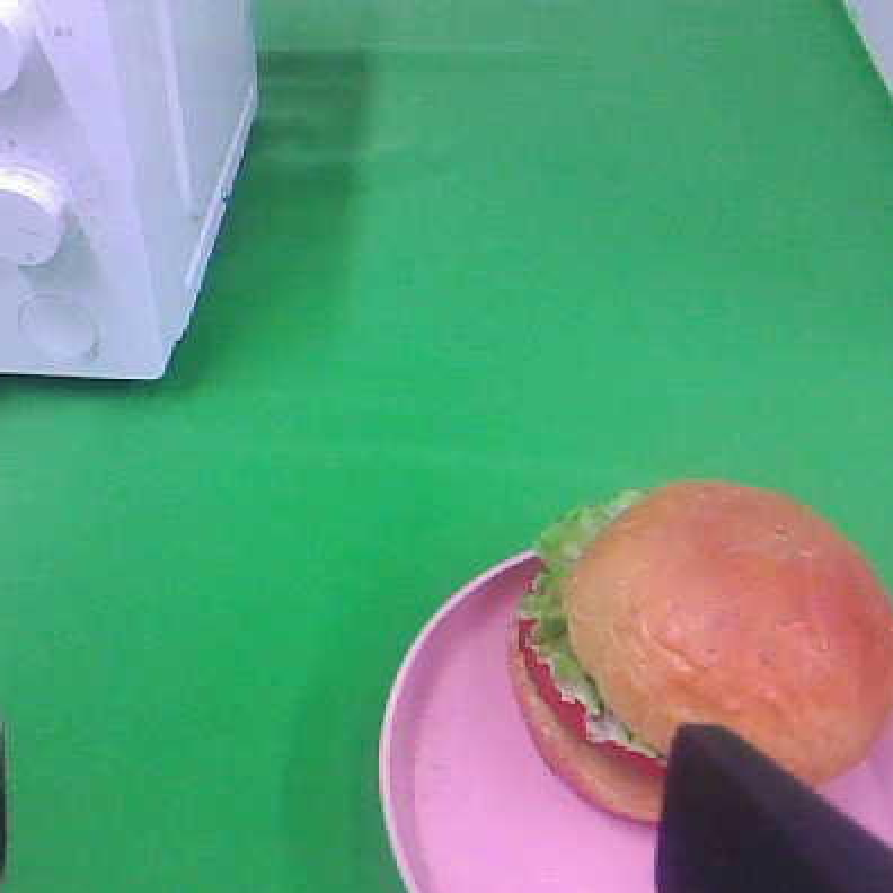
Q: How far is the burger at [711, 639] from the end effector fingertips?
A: 23.6 cm from the fingertips.
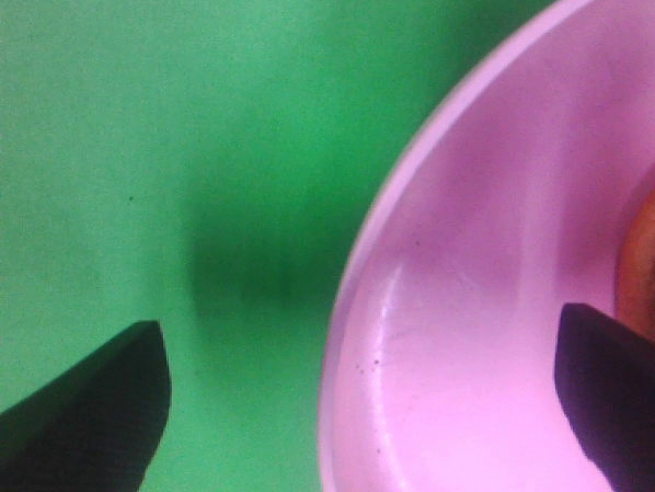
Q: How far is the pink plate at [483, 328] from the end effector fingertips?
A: 3.6 cm from the fingertips.
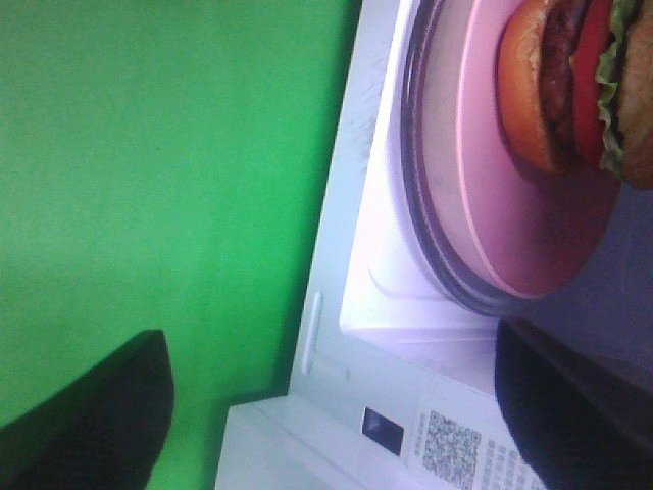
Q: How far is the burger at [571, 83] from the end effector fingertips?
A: 19.7 cm from the fingertips.
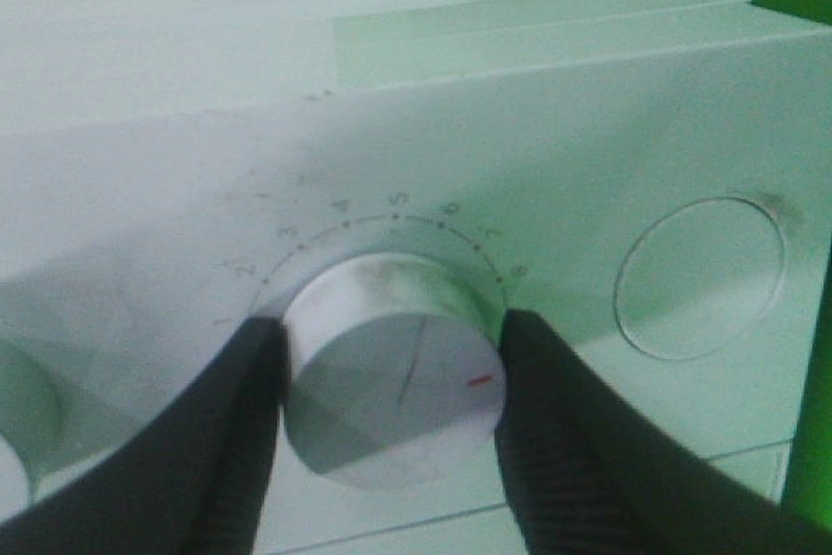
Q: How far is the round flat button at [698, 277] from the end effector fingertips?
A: 6.4 cm from the fingertips.
